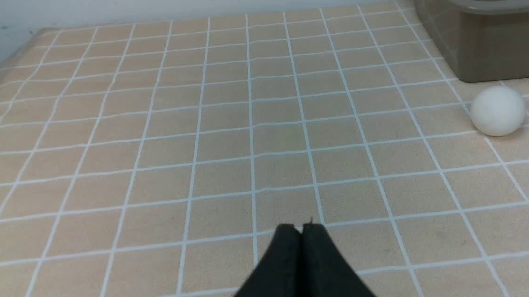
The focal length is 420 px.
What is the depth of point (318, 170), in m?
0.331
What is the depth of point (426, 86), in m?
0.405
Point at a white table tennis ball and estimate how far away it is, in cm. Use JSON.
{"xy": [497, 114], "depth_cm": 32.4}
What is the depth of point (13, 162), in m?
0.360
